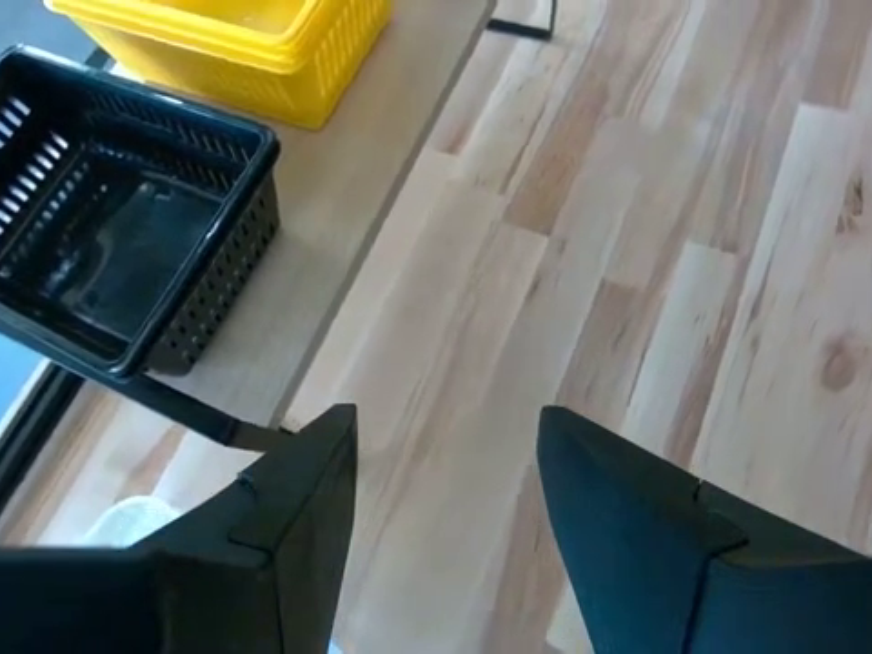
For the fingertips to meet the yellow basket @ (x=266, y=55), what sideways, vertical and forward/back shift is required (metres)? Just the number. Count right and down and forward as positive. -> [-0.071, -0.081, +0.181]
In the gripper's camera frame: up or down to point at the black basket @ (x=80, y=206)? -> up
Would the gripper still be short of the black basket @ (x=80, y=206) after advancing 0.5 metres in the direction it points? -> No.
